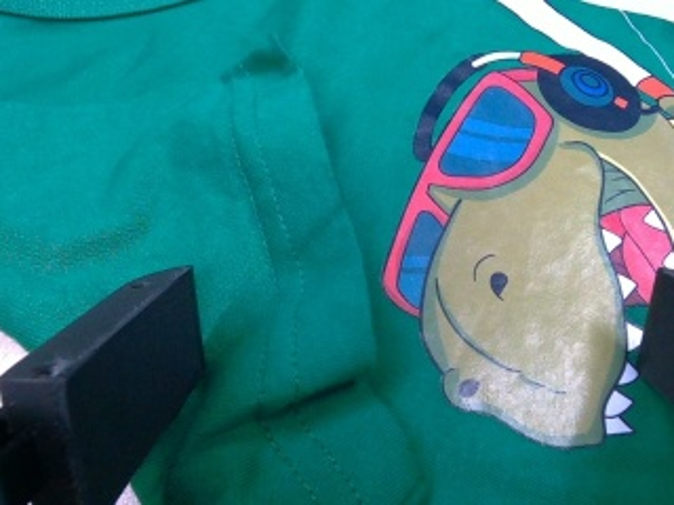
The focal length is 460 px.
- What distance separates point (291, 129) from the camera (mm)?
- 106mm
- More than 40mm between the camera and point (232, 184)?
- Yes
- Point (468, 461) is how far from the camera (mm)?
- 79mm
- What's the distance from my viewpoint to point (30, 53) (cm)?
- 13.6cm
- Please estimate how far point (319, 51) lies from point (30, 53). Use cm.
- 8.1cm
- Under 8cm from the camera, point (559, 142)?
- No
